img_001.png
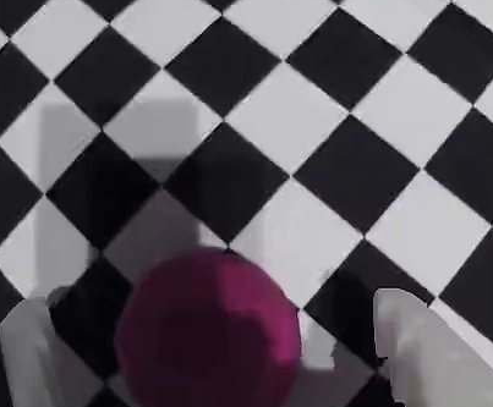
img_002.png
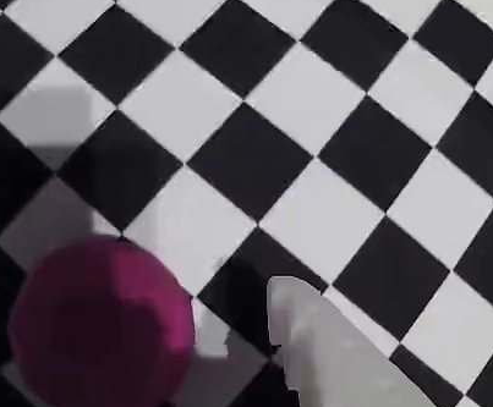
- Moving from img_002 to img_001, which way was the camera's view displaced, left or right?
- Left.
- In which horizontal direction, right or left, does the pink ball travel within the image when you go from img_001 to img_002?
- Left.
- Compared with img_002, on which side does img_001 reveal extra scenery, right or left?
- Left.
